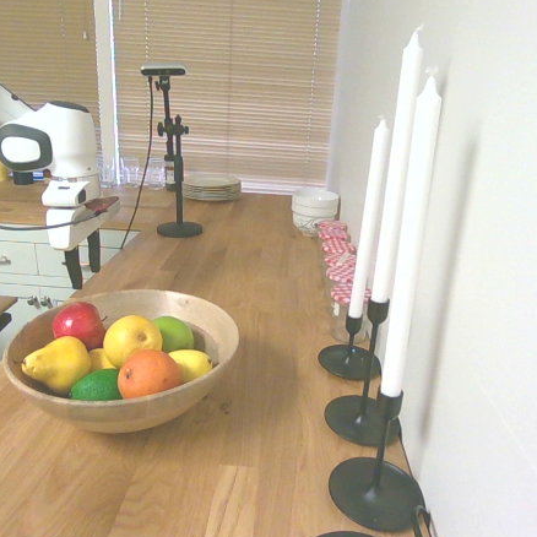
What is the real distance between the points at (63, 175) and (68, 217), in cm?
8.5
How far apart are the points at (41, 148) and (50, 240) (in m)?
0.164
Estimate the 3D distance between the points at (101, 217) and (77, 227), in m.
0.115
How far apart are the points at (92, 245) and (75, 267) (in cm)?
9.6
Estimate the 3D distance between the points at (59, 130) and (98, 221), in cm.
21.2
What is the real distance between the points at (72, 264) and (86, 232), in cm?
6.7
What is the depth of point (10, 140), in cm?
84.1
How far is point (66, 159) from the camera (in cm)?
86.7
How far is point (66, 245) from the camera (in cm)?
85.9
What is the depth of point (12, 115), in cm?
94.9
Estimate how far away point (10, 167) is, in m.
0.866
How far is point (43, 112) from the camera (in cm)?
85.0
